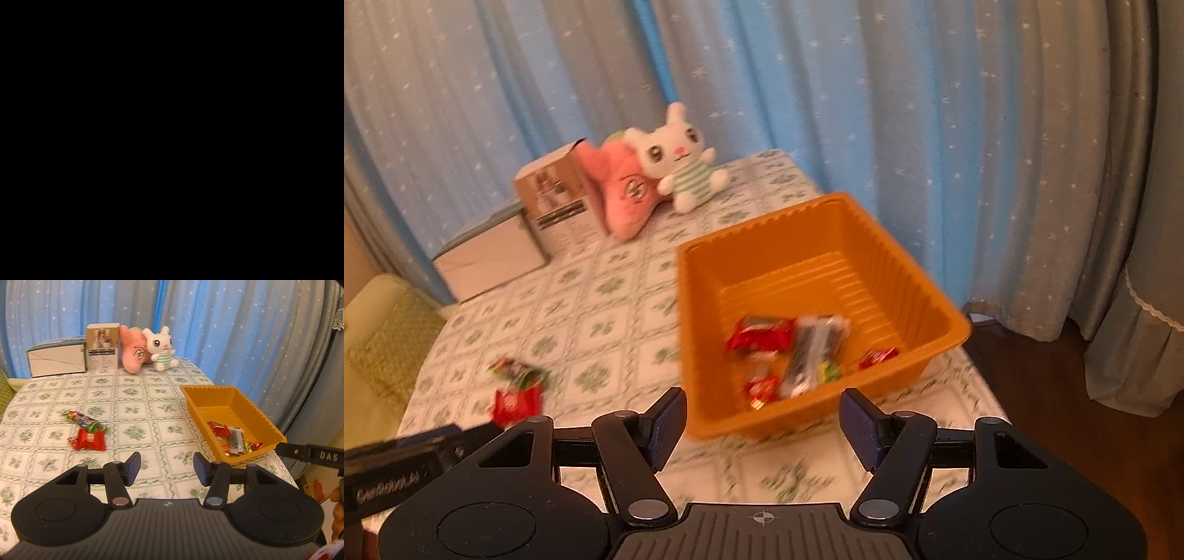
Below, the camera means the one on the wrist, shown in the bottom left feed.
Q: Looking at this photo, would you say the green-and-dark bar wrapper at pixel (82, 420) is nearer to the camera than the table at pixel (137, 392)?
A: Yep.
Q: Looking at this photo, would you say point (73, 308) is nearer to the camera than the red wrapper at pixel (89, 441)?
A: Nope.
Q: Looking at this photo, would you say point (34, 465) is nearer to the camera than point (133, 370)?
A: Yep.
